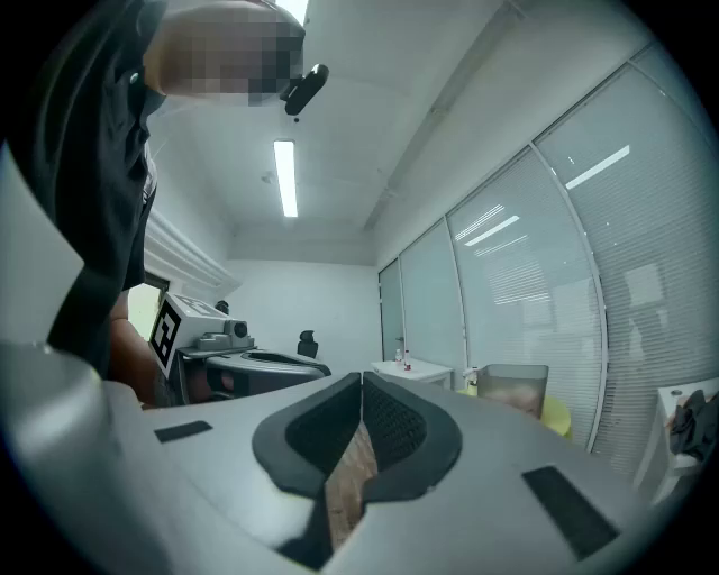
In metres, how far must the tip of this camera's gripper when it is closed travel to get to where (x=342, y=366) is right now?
3.17

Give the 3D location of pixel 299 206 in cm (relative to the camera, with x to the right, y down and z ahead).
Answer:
(-115.2, -155.0, 291.2)

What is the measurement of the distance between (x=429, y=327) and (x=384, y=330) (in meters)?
1.35

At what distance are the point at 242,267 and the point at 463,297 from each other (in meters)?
3.58

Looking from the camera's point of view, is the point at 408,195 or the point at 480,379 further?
the point at 408,195

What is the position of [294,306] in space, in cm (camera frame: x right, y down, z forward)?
(-120.7, 31.8, 299.3)

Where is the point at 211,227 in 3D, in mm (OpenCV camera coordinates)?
(-2529, -1041, 2257)

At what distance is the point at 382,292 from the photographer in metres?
3.33

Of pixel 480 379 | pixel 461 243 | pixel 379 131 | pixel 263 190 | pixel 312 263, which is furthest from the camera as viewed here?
pixel 312 263

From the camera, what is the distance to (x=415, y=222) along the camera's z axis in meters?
2.25

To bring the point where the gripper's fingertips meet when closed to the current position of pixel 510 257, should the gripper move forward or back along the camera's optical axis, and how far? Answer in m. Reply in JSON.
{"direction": "forward", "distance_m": 0.907}

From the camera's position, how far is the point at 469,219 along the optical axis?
1389 mm

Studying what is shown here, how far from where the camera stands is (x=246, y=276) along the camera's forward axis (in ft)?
9.44

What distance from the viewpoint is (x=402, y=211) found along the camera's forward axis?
2.57 meters

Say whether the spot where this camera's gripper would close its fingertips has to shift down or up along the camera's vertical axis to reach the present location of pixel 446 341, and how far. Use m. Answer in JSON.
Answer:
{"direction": "down", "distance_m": 0.508}

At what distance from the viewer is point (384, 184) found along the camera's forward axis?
2.42 m

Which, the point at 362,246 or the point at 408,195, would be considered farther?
the point at 362,246

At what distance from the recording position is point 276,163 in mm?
1412

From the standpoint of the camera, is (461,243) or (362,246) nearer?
(461,243)

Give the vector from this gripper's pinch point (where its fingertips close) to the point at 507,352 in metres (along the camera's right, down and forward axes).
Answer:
(1.099, 0.421, 0.892)

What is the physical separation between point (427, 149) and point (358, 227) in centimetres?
203.8

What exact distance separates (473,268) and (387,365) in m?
1.37

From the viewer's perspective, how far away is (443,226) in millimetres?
1737

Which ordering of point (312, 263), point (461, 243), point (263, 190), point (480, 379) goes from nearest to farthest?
point (480, 379)
point (461, 243)
point (263, 190)
point (312, 263)

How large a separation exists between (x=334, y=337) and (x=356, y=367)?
71.1 cm

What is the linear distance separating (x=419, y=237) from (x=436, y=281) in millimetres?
685

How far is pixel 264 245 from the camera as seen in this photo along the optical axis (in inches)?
122.07
